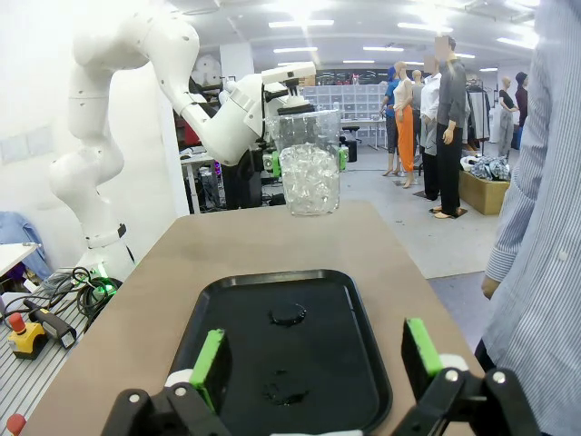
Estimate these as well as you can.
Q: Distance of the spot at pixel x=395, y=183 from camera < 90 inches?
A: no
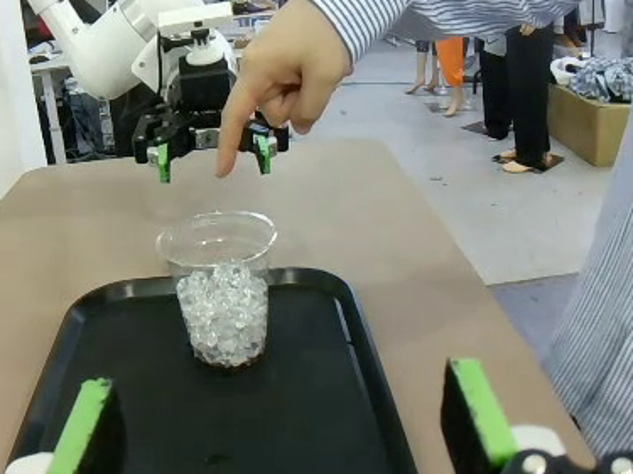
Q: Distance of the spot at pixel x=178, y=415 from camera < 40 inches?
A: yes
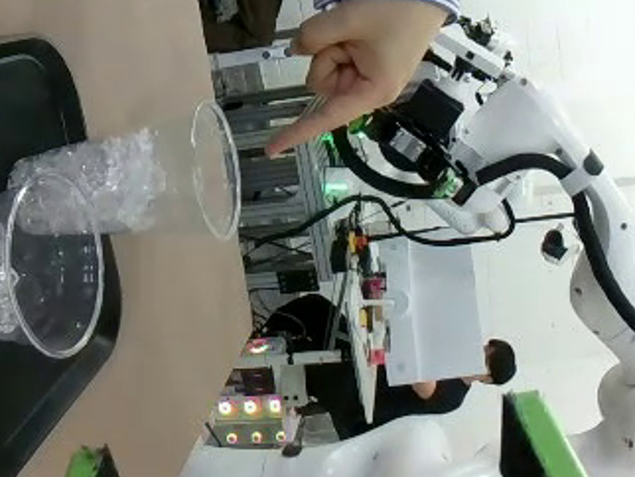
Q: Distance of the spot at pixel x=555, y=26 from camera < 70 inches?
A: no
